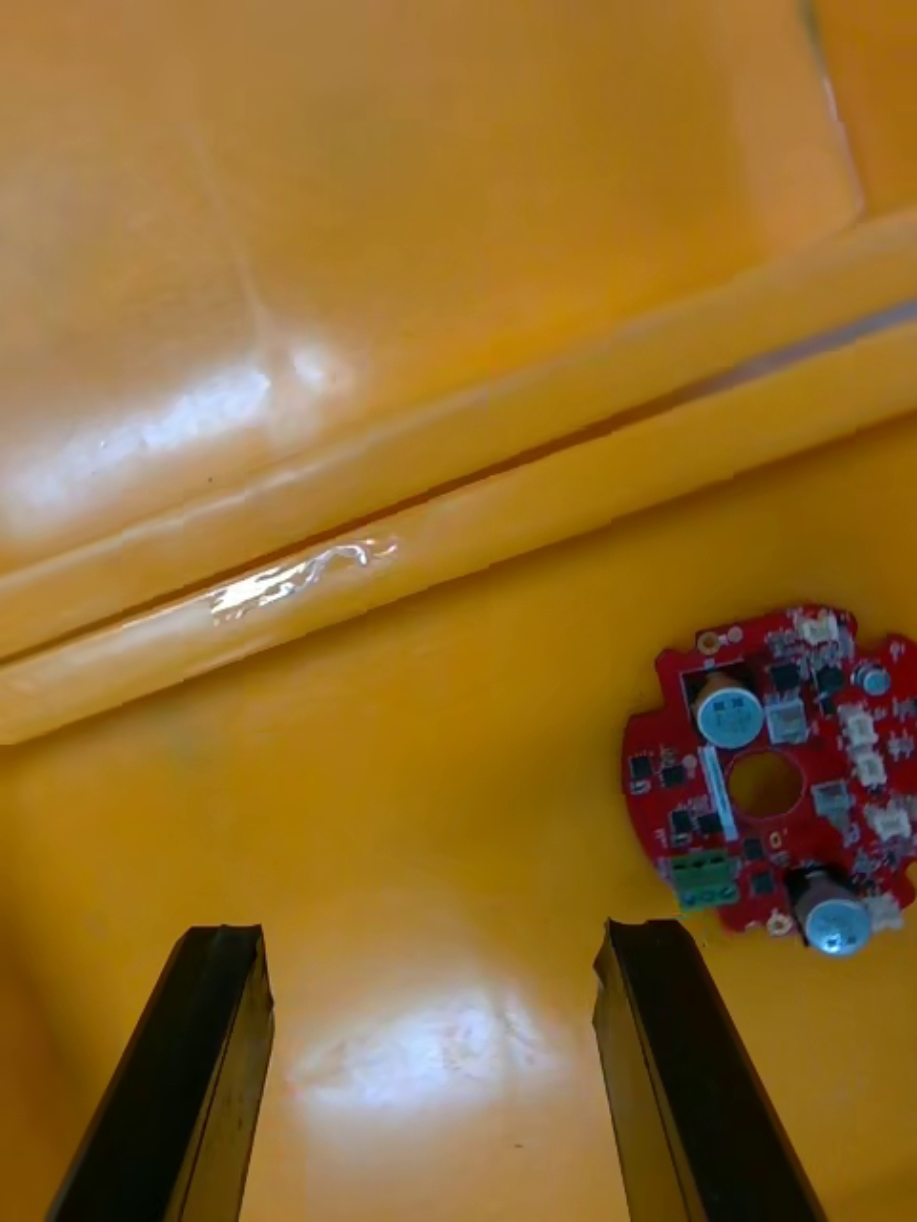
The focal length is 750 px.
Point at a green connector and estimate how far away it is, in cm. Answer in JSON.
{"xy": [696, 881], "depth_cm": 19.9}
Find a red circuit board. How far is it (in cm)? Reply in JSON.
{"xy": [864, 821], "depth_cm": 19.8}
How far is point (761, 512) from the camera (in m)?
0.199
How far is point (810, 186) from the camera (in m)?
0.186
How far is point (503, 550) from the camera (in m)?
0.138
